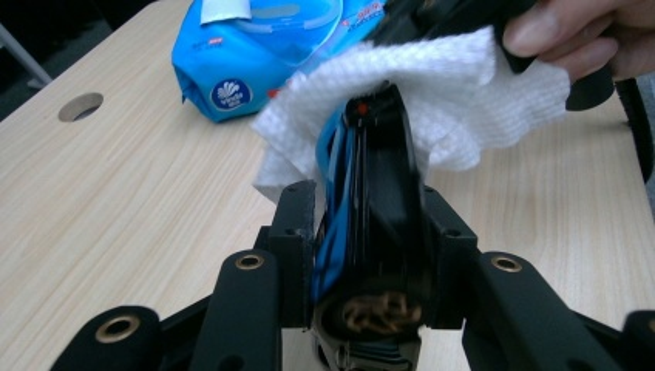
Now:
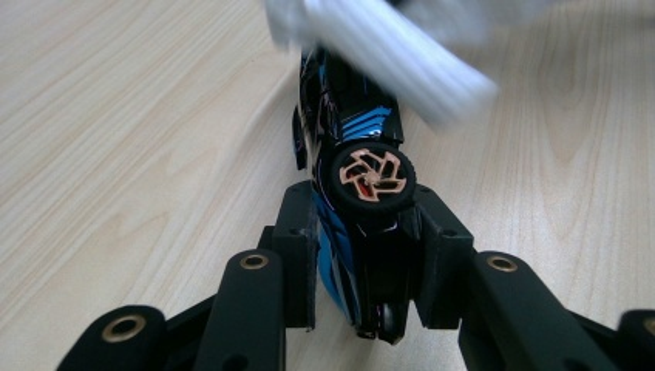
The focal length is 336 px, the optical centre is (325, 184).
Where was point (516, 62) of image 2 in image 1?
[483, 210]
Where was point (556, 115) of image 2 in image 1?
hidden
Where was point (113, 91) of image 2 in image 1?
[128, 271]
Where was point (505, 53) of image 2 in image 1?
[473, 200]
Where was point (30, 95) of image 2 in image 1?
[55, 280]
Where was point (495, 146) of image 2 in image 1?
hidden
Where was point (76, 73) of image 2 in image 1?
[94, 251]
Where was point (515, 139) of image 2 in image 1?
hidden
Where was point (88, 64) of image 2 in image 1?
[104, 239]
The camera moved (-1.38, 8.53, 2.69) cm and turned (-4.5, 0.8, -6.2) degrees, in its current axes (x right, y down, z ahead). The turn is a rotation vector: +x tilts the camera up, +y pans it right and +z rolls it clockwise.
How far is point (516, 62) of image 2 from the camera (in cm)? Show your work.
Match in image 1: (483, 210)
Lens distortion: small
With the camera's turn undone = (483, 210) rotated by (4.5, -0.8, 6.2) degrees = (474, 200)
Parallax in y = 200 − 62 = 138 px
Pixels from centre = 200 − 184 = 16 px
Depth = (focal length × move down − pixels from centre × move ahead) ÷ parallax = (336 × 8.53 − 16 × 2.69) ÷ 138 = (2866.08 − 43.04) ÷ 138 = 2823.04 ÷ 138 = 20.5 cm
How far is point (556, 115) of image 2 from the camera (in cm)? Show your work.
Match in image 1: hidden, so can't triangulate
Depth by eye ≈ 17.7 cm
